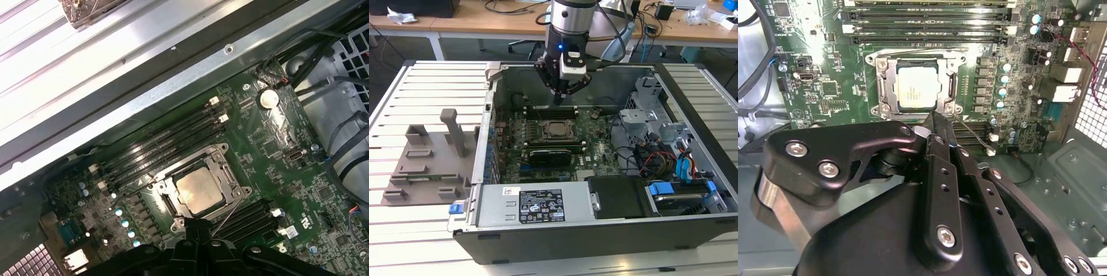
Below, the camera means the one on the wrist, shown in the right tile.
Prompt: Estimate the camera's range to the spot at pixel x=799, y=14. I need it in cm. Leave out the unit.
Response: 20.8

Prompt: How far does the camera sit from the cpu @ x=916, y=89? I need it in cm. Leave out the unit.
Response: 24.1

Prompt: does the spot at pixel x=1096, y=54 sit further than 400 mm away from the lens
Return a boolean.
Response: false

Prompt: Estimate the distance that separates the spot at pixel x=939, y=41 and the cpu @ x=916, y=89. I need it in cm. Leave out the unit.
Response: 5.3

